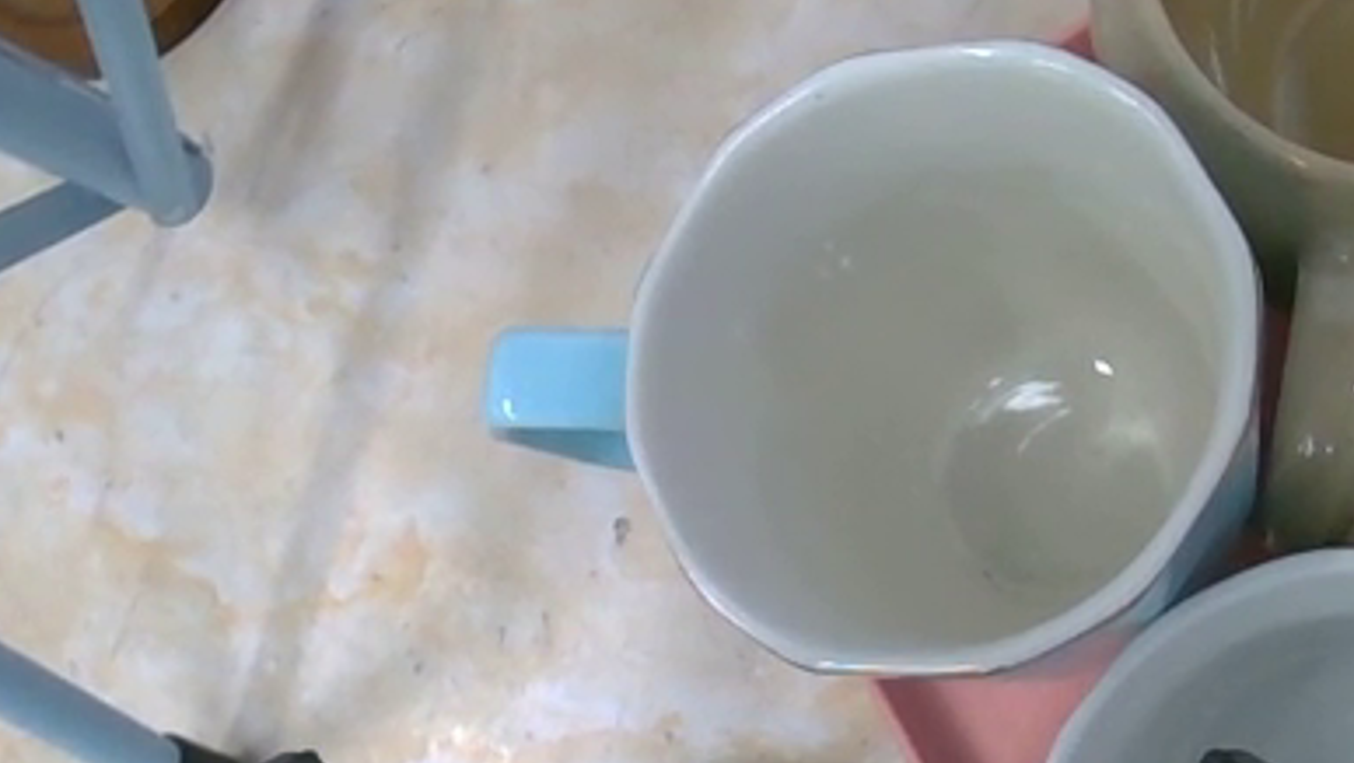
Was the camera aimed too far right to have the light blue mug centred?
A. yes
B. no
B.
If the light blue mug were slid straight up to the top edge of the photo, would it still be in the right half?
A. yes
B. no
A.
